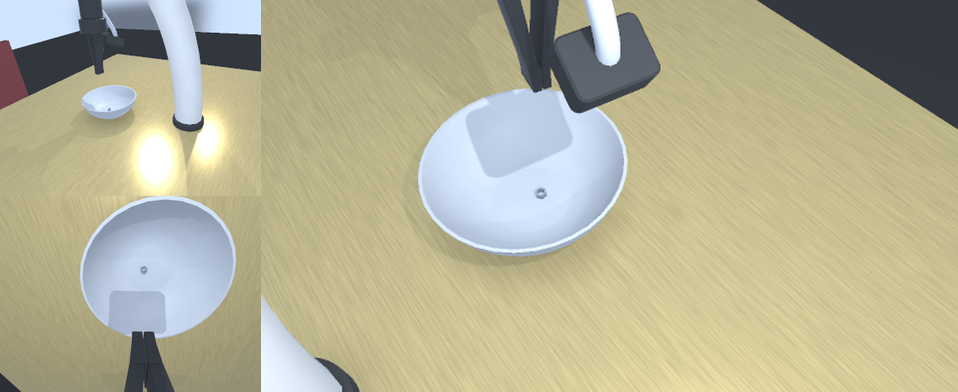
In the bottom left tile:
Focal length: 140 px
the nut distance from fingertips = 5.2 inches
